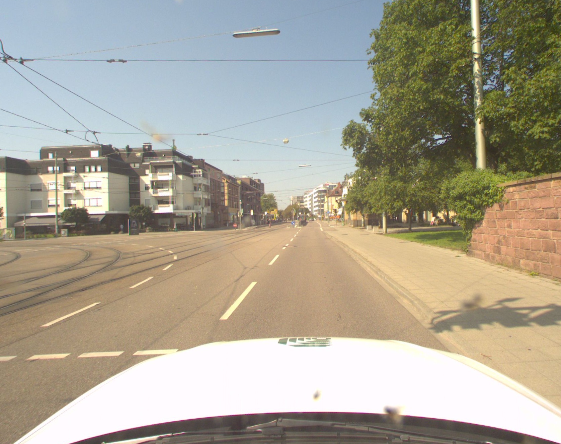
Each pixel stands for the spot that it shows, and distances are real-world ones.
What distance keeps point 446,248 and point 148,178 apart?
57836 mm

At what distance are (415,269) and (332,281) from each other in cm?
227

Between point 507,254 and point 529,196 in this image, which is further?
point 507,254

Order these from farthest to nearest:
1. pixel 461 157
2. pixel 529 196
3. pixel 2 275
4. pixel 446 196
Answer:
pixel 461 157 → pixel 2 275 → pixel 446 196 → pixel 529 196

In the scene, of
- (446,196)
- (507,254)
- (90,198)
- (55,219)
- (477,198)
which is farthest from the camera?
(90,198)

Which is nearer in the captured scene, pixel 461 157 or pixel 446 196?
pixel 446 196

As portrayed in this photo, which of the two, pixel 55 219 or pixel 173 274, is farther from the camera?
pixel 55 219

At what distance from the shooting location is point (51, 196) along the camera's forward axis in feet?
181

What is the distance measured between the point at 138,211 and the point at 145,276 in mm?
48748

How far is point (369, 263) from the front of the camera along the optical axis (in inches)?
386

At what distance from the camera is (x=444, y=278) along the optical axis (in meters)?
6.90

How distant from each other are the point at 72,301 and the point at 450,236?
17.3 m

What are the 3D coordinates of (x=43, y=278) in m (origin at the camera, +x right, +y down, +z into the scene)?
(-7.34, 1.72, 10.64)

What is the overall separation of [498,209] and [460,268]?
177 cm

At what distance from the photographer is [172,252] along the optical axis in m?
17.9

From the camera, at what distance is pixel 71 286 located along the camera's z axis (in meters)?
9.04

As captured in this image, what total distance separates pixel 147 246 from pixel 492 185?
21763mm

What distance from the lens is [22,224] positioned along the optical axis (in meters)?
44.7

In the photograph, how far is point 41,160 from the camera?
55467 mm

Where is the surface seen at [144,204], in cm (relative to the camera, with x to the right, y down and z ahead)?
(-2432, -317, 6016)

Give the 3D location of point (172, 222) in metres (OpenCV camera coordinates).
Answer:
(-19.27, -0.06, 60.05)

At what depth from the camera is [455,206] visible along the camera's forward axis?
954 centimetres

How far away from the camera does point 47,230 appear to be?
184 ft
